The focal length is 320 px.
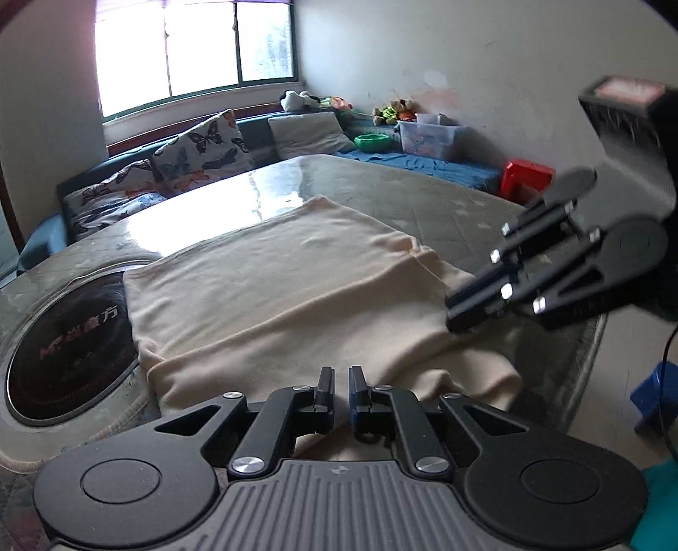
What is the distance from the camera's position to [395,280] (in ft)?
0.798

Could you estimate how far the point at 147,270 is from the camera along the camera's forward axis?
314mm

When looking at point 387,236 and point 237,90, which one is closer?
point 387,236

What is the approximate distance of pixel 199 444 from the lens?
65 mm

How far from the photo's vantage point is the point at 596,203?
0.141 m

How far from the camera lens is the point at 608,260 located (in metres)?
0.114

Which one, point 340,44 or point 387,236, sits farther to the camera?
point 340,44

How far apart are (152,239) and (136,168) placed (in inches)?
63.30

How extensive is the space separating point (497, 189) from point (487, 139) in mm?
498

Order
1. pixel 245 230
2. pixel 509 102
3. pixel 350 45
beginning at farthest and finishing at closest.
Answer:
pixel 350 45
pixel 509 102
pixel 245 230

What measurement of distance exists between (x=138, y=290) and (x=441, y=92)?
93.25 inches

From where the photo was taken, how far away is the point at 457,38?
1512 millimetres

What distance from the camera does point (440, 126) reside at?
1.777m

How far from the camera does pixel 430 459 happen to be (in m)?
0.062

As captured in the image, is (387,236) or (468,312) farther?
(387,236)

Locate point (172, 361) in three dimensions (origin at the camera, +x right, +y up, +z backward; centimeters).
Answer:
(-10.7, -4.0, -17.9)

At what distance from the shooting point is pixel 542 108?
4.598 feet

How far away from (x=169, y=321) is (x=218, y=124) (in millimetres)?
1990

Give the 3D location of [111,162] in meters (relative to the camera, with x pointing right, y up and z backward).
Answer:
(-1.417, 0.835, -1.429)

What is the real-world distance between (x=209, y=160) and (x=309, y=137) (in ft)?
2.617

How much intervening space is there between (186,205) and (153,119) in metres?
2.376

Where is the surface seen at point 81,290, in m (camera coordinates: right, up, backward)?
(-0.340, 0.011, -0.311)

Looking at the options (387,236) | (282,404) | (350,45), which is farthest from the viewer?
(350,45)
